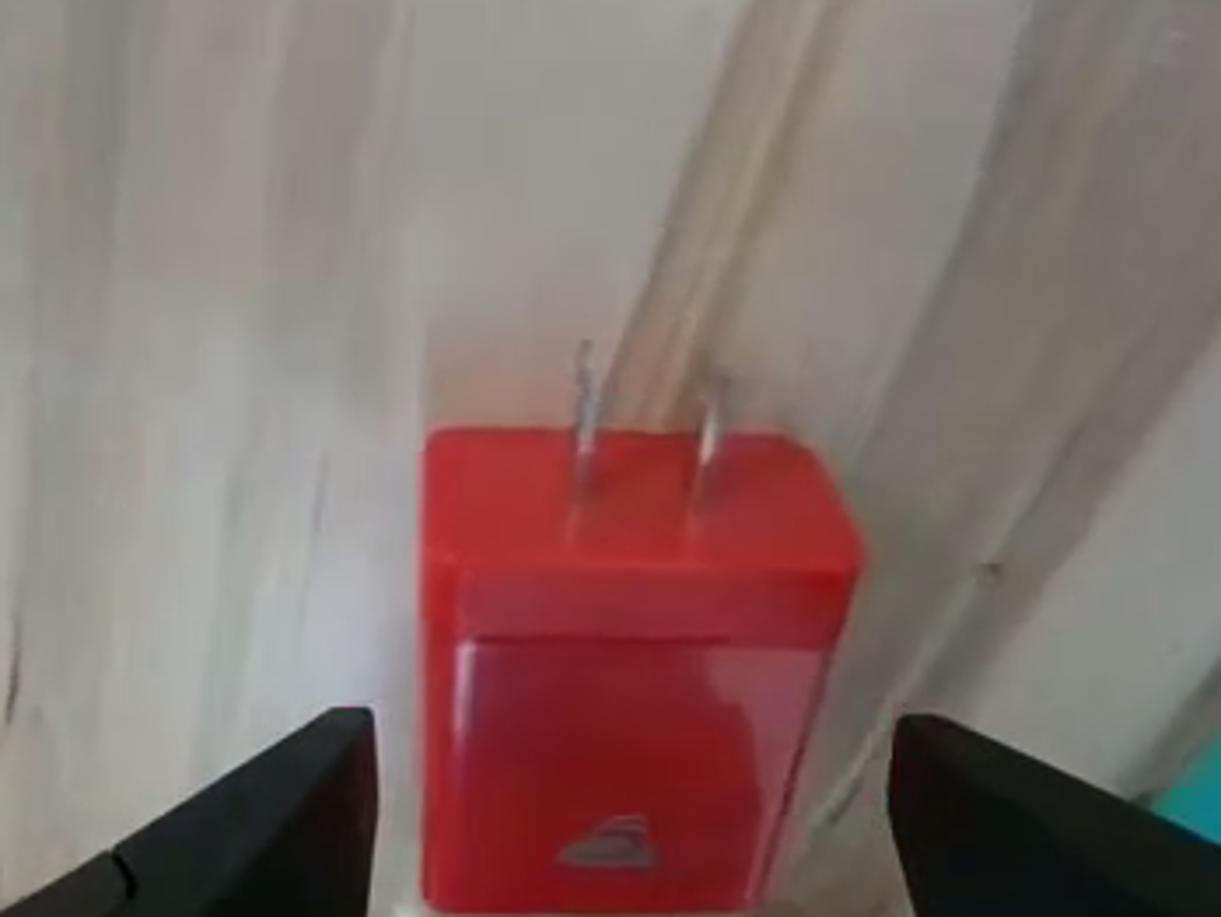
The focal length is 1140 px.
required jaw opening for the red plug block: 4.4 cm.
